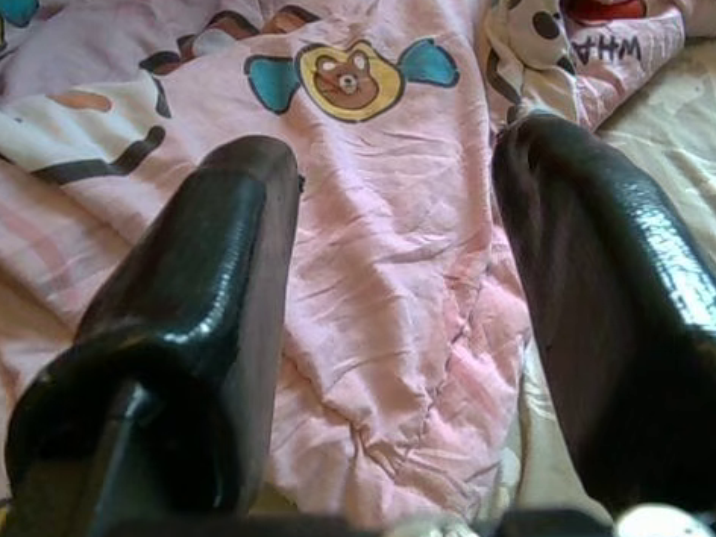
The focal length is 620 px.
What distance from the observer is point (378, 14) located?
0.460 m

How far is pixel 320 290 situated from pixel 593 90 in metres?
0.268

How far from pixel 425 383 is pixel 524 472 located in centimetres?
7.4

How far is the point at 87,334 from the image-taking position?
2.67 inches

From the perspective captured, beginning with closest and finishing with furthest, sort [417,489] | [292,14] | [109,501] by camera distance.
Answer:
1. [109,501]
2. [417,489]
3. [292,14]

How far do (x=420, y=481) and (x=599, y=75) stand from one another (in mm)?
330

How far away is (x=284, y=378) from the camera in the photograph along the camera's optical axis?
321 millimetres

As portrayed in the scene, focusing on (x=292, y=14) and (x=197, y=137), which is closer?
(x=197, y=137)

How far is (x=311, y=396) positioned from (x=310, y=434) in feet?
0.063

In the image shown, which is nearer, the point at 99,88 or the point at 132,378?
the point at 132,378

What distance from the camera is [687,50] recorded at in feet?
1.679

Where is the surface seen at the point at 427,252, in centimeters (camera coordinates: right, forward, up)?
(4.1, 36.8, 1.0)

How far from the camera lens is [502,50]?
17.36 inches

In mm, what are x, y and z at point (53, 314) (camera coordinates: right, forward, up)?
(-149, 305, -23)

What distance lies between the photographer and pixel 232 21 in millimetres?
531

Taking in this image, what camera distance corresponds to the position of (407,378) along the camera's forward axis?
333 millimetres

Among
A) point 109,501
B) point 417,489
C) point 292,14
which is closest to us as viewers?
point 109,501

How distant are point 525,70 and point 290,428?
30.1 centimetres

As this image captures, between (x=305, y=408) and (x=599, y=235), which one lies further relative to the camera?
(x=305, y=408)

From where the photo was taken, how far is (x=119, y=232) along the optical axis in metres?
0.321

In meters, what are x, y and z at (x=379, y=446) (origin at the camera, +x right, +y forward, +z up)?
(0.011, 0.321, -0.094)

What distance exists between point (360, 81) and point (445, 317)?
0.181 meters

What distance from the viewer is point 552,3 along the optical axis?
420mm
